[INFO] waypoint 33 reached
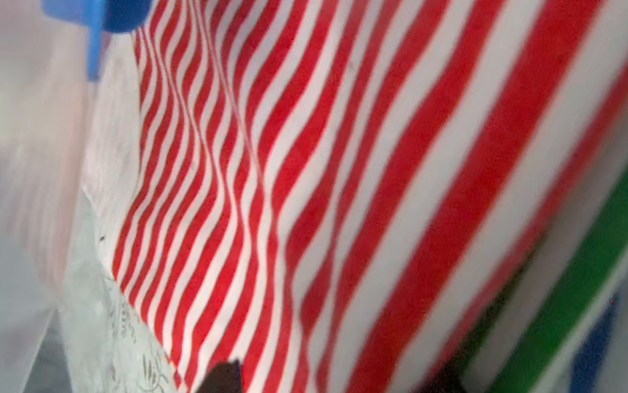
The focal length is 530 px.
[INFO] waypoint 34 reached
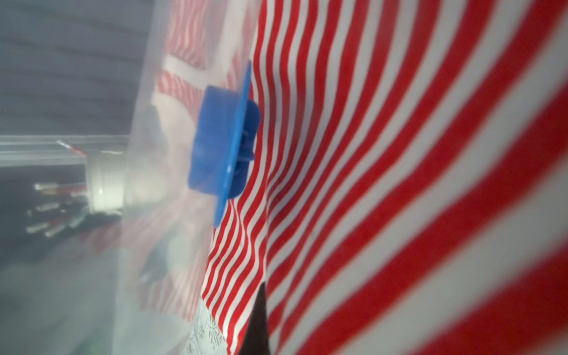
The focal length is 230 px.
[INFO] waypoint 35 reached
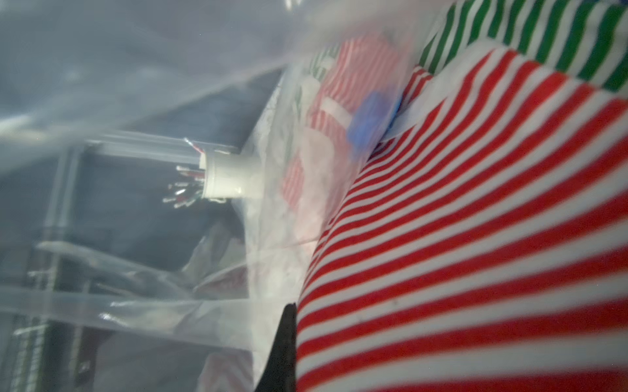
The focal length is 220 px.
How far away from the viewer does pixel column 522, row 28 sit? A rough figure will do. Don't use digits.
One hundred millimetres
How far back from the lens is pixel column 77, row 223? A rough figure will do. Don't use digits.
Four hundred sixty-four millimetres
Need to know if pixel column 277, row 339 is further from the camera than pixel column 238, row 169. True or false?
False
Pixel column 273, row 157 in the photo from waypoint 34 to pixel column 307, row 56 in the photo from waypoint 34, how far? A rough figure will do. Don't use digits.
Fifty-one millimetres
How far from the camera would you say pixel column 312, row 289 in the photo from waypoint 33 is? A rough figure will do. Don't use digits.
One hundred thirty-one millimetres
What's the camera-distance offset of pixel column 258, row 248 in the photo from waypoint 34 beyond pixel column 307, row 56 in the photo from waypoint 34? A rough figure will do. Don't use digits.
Twenty-four millimetres
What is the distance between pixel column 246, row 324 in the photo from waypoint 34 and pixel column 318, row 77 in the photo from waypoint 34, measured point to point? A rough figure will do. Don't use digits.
One hundred twenty-seven millimetres
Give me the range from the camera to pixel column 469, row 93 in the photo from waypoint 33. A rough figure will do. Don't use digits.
Ninety-two millimetres
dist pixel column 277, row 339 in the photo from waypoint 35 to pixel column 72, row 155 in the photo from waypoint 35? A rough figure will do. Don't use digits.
Six hundred fifty-eight millimetres
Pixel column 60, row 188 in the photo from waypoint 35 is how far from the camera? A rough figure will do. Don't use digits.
Four hundred fifty-eight millimetres
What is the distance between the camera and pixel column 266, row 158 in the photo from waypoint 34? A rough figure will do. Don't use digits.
One hundred thirty-three millimetres
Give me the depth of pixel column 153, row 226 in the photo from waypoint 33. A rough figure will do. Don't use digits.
One hundred ninety-seven millimetres
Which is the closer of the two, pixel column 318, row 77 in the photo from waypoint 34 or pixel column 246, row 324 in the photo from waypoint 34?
Pixel column 318, row 77 in the photo from waypoint 34
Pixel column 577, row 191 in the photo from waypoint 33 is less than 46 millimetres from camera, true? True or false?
False
